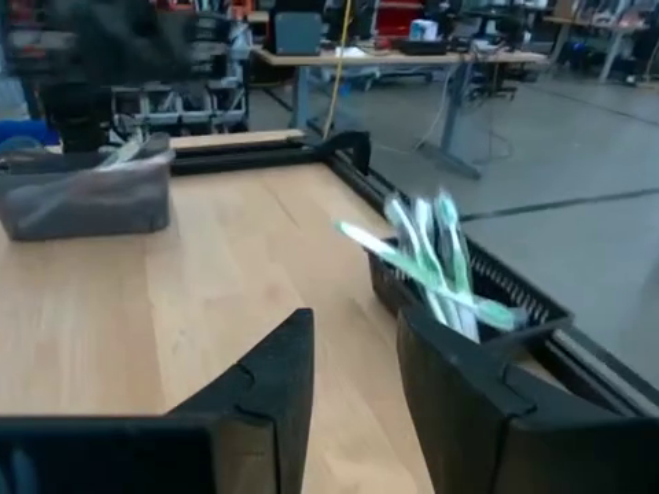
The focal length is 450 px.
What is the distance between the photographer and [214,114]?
219.8 cm

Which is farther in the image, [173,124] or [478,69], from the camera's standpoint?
[478,69]

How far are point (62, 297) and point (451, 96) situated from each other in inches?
116.69

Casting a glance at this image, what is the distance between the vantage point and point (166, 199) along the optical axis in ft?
1.686

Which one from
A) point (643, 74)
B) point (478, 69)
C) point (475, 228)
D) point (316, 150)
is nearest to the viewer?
point (316, 150)

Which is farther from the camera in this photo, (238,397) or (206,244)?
(206,244)

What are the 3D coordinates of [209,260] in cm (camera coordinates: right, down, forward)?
(-13.2, 1.4, 47.8)

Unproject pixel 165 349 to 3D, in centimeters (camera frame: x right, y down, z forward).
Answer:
(-13.7, 8.5, 36.0)

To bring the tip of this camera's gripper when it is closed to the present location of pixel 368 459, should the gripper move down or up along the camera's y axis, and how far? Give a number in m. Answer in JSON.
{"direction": "down", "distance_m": 0.121}

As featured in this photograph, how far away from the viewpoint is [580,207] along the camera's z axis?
2775 millimetres

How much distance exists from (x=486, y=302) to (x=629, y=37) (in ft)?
21.979

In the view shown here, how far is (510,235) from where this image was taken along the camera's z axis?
2412mm

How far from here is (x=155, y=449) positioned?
34 millimetres

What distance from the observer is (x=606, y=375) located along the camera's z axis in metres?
0.346

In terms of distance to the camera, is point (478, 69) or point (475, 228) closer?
point (475, 228)

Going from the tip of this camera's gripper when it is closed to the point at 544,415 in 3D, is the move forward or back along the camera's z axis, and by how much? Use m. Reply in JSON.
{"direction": "back", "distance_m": 0.051}

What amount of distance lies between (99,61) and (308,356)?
1.101ft

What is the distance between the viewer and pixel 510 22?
295.6 cm

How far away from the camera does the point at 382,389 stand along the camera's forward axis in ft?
1.125

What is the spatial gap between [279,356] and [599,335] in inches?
79.65

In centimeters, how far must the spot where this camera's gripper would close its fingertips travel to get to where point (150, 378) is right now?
28.0

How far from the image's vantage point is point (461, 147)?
11.372 ft

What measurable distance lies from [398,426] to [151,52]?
0.333 m

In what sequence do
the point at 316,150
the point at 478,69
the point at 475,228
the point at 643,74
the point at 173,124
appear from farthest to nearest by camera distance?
the point at 643,74 > the point at 478,69 > the point at 475,228 > the point at 173,124 > the point at 316,150

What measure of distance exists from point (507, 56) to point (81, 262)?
2.801 m

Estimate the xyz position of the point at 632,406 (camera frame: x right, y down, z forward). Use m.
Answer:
(0.217, 0.115, 0.323)

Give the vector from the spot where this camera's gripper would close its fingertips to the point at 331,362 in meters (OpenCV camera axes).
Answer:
(-0.005, 0.076, 0.253)
